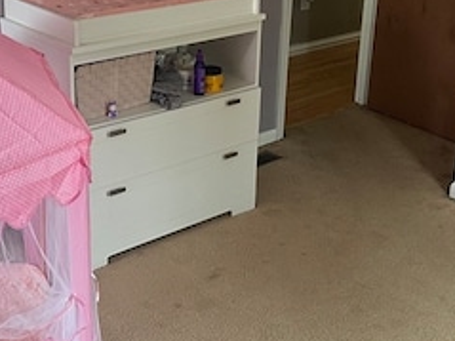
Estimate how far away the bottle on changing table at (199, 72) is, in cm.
333.0
